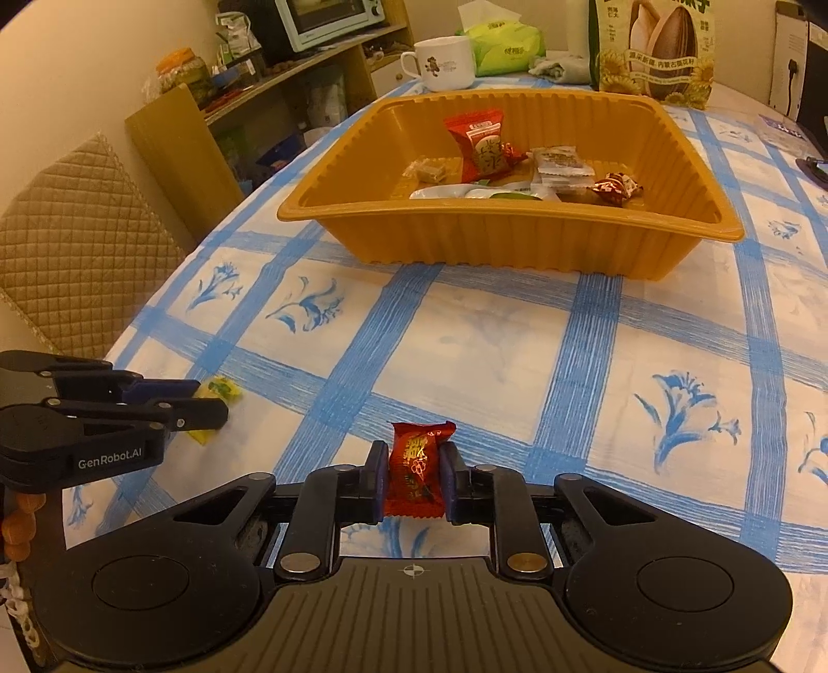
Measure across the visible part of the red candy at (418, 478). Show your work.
True size ~ 3.5 cm
Opposite edges: (414, 518), (424, 425)
Size in the image = sqrt((424 - 414)**2 + (518 - 425)**2) = 94 px
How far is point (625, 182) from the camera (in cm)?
25.8
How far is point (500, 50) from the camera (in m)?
0.476
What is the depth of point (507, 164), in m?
0.301
